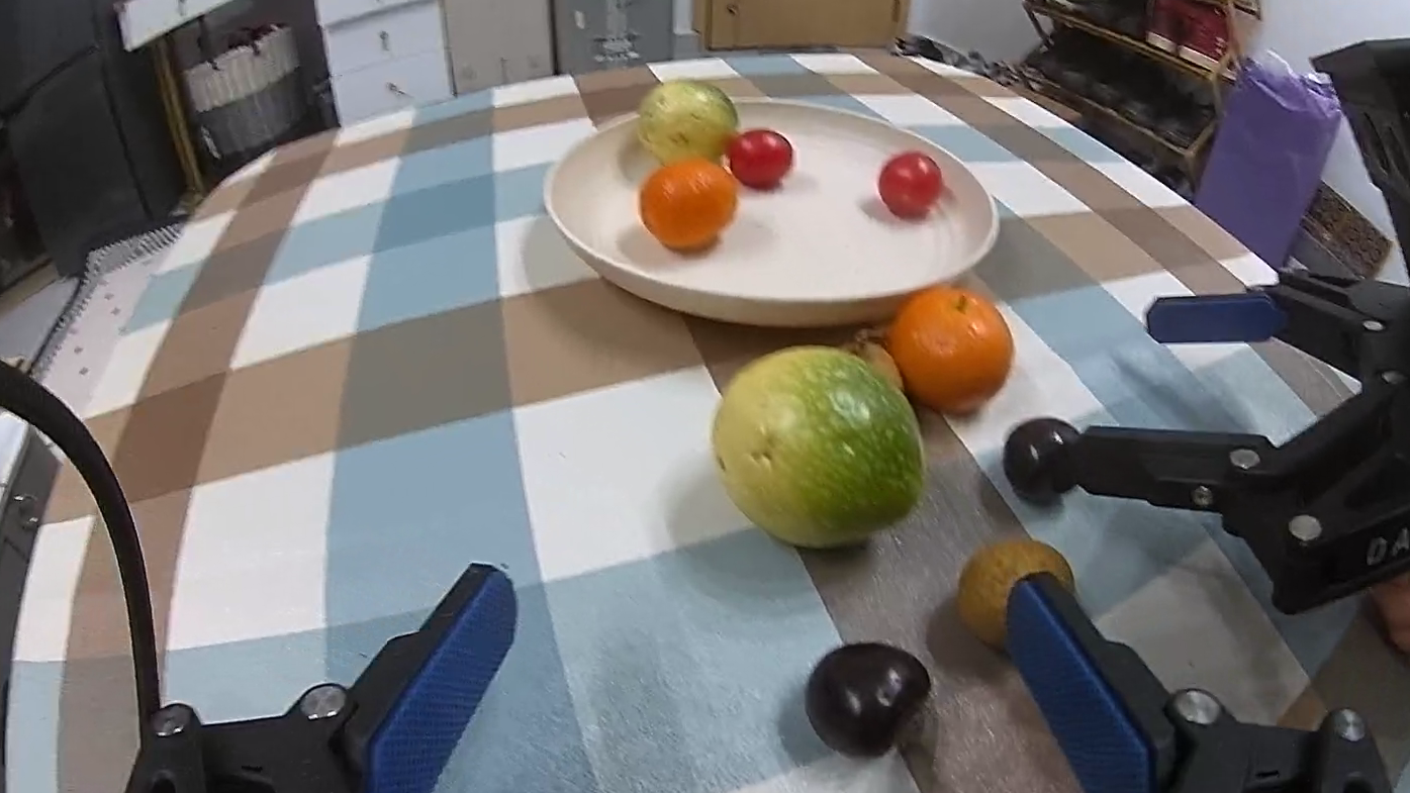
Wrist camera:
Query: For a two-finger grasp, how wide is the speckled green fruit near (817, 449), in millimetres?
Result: Approximately 46mm.
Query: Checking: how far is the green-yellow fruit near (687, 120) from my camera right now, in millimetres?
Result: Approximately 273mm.
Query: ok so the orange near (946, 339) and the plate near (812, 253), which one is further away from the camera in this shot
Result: The plate.
